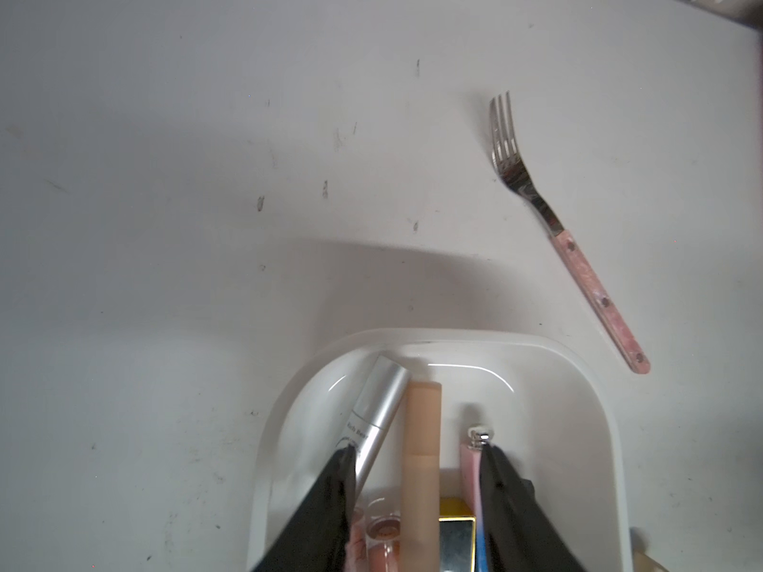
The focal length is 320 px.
Input: Should the TCP slide left or right to align with the fork at 505,149?
Output: Easy: right.
Input: how far up or down should you move the gripper, in its own frame, to line up on the fork at 505,149 in cm?
Output: I'd say 6.1 cm up.
Input: My fingers vs the pink handle at 569,251: how far apart, left to right in cm?
Output: Roughly 10.9 cm right.
Input: How far is the fork at 505,149 from me, looking through this camera in cm?
Output: The depth is 23.8 cm.
